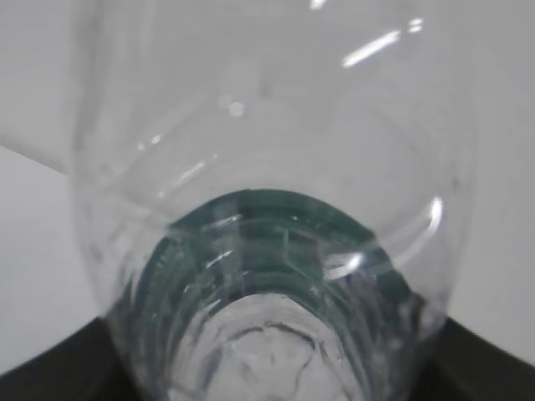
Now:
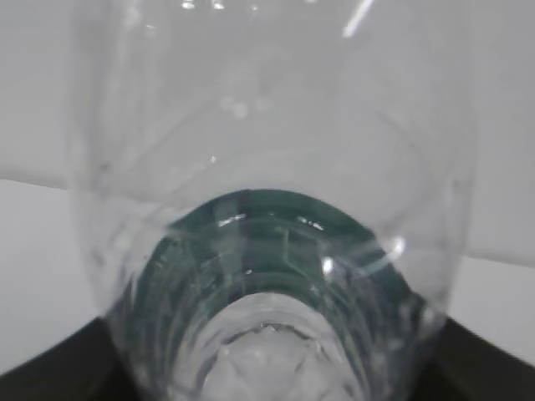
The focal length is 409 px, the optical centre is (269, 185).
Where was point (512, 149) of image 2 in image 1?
[512, 254]
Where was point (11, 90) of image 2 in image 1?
[52, 74]
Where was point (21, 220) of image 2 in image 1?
[23, 199]
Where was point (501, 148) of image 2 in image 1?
[503, 249]
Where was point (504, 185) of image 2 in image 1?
[497, 286]
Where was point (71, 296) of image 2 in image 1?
[53, 288]
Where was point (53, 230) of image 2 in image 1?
[52, 217]
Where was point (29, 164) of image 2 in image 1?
[46, 146]
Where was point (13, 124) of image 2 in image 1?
[44, 106]
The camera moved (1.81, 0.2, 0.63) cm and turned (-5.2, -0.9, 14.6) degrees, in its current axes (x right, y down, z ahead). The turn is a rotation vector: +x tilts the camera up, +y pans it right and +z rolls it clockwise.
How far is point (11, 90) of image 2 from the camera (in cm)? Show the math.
In image 1: (52, 74)
Lens distortion: small
Corrected for the turn = (52, 74) rotated by (5.2, 0.9, -14.6) degrees = (29, 94)
Parallax in x = 29 - 11 = 18 px
Pixels from centre = 29 - 269 = -240 px
Depth = (focal length * move right - pixels from centre * move ahead) / parallax = (409 * 1.81 - (-240) * 0.63) / 18 = (740.29 - (-151.2)) / 18 = 891.49 / 18 = 49.5 cm
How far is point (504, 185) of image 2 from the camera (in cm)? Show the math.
In image 1: (497, 286)
Lens distortion: small
Corrected for the turn = (497, 286) rotated by (5.2, 0.9, -14.6) degrees = (516, 188)
Parallax in x = 516 - 504 = 12 px
Pixels from centre = 516 - 269 = 247 px
Depth = (focal length * move right - pixels from centre * move ahead) / parallax = (409 * 1.81 - 247 * 0.63) / 12 = (740.29 - 155.61) / 12 = 584.68 / 12 = 48.7 cm
